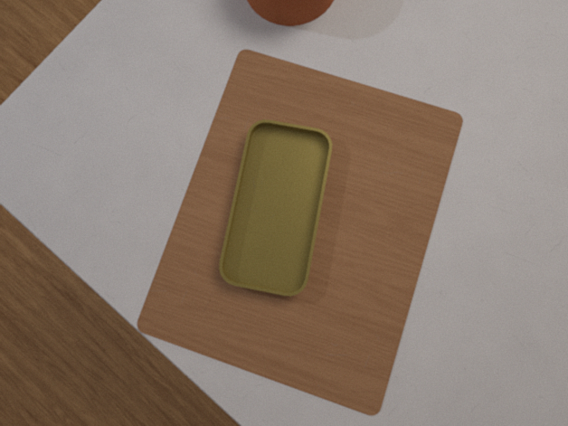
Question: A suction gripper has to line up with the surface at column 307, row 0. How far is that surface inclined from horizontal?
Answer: 90°.

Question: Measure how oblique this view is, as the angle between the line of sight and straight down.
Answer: 7°.

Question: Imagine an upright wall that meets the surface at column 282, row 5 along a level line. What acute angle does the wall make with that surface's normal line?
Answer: 90°.

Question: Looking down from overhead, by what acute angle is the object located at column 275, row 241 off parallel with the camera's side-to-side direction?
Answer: 79°.

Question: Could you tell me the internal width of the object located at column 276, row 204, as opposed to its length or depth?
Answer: 0.086 meters.

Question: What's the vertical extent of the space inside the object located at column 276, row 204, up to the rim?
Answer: 0.011 meters.

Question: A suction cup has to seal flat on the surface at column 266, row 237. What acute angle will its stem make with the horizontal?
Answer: 90°.

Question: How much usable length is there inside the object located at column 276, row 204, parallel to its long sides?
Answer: 0.171 meters.

